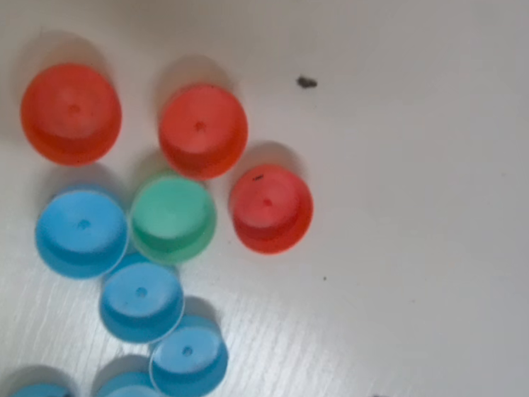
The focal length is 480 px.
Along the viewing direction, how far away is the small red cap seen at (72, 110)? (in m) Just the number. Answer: 0.133
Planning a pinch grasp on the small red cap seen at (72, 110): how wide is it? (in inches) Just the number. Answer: 1.0
